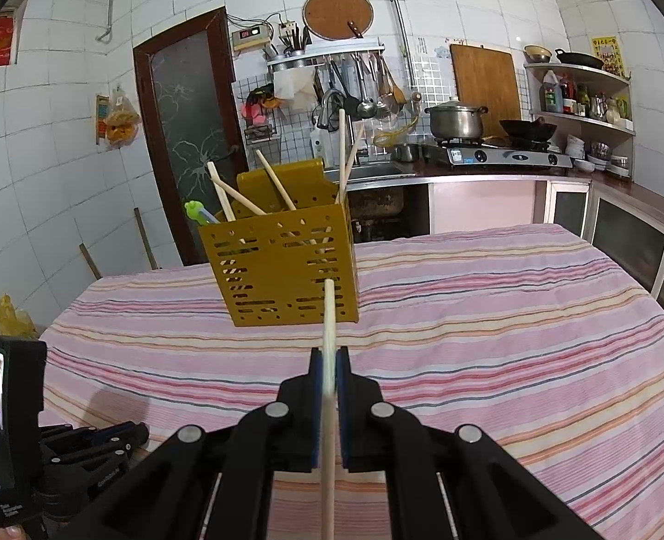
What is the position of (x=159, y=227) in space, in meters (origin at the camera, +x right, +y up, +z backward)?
(-1.152, 0.294, -1.635)

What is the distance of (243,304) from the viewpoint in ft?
1.032

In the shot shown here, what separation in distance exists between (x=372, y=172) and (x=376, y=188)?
0.465 ft

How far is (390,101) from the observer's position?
49.18 inches

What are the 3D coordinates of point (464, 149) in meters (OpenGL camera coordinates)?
(0.524, 0.482, -0.968)

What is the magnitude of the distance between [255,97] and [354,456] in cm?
154.8

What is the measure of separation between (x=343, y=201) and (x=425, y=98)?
4.627 ft

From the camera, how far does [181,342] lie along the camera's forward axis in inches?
11.98

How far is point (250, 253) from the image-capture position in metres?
0.280

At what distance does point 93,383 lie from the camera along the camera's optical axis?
24.1 centimetres

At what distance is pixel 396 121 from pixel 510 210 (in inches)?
28.98

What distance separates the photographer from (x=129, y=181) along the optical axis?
1470 mm

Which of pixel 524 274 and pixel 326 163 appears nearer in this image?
pixel 524 274

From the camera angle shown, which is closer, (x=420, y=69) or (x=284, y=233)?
(x=284, y=233)

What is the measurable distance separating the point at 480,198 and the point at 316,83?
0.952 metres

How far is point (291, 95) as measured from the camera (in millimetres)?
1158

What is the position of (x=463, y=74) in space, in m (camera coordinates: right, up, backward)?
(0.739, 1.104, -1.185)

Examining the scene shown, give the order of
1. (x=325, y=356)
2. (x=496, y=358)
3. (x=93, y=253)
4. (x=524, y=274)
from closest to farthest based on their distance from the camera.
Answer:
1. (x=325, y=356)
2. (x=496, y=358)
3. (x=524, y=274)
4. (x=93, y=253)

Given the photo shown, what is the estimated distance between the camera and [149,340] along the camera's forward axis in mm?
313

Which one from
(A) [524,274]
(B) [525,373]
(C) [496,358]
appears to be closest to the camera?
(B) [525,373]

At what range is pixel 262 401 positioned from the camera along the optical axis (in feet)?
0.725

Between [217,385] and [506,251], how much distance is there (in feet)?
1.365

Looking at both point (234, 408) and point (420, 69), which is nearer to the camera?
point (234, 408)
